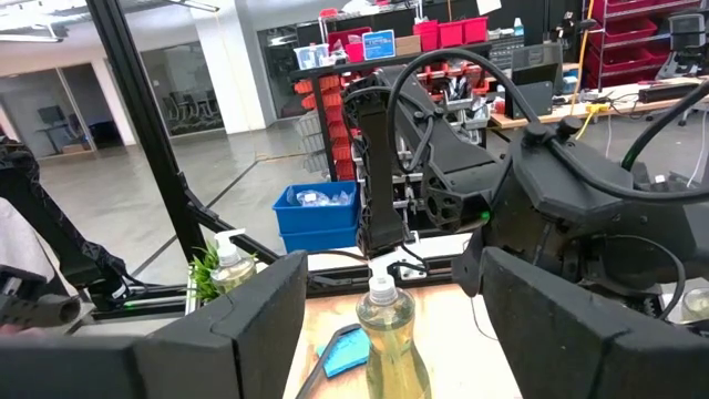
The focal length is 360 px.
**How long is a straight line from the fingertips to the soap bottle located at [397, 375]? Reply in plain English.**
About 31.2 cm straight-line.

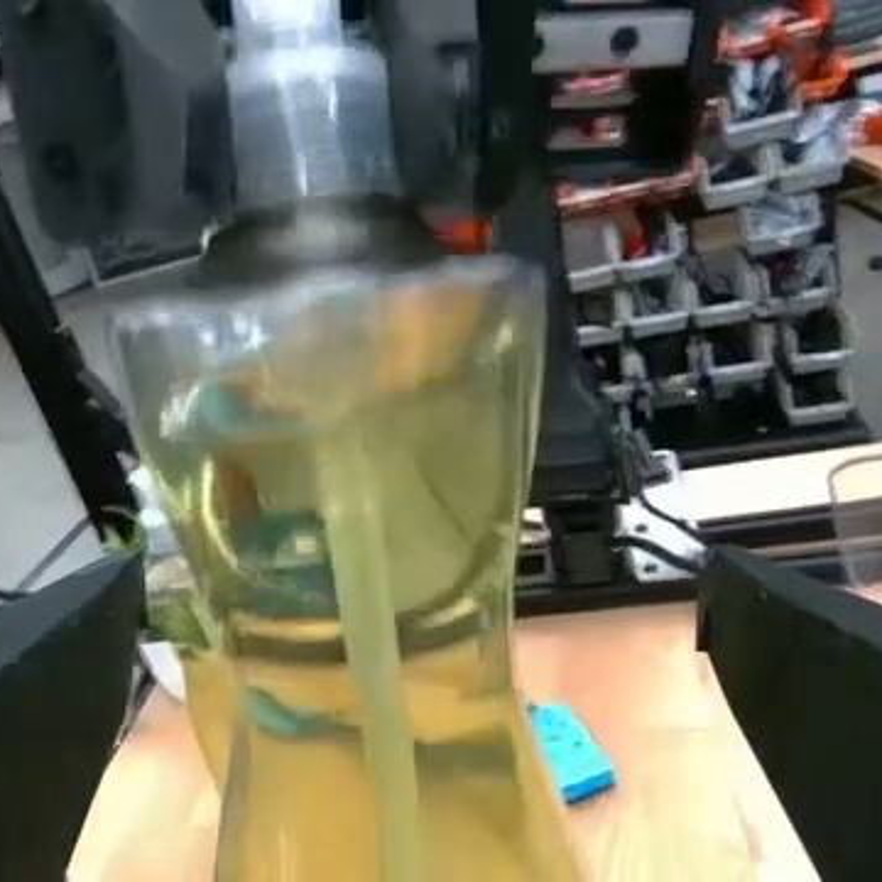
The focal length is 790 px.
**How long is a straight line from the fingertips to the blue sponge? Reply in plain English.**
About 40.2 cm straight-line.

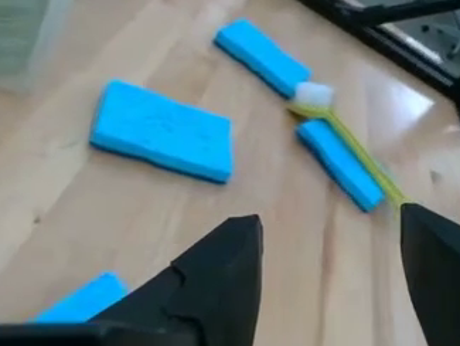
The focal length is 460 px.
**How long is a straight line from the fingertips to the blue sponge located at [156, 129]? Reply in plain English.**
About 25.4 cm straight-line.

